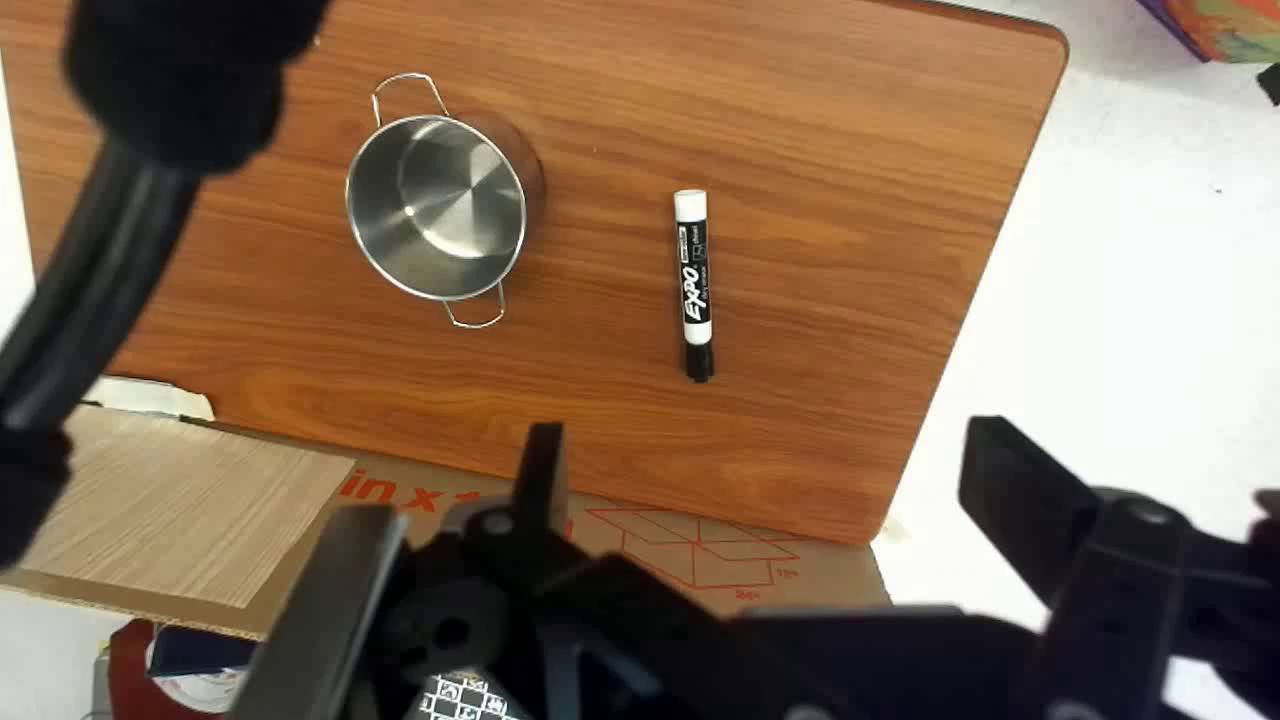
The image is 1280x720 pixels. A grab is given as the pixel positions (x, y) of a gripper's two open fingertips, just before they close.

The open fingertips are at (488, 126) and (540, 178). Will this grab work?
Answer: No

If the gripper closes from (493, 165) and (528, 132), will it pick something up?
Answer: Yes

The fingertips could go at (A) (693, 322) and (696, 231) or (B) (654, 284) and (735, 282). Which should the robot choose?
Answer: B

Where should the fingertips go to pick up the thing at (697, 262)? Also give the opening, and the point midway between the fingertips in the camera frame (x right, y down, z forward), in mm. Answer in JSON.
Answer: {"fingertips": [[665, 289], [726, 285]], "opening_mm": 38, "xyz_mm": [34, -46, 453]}

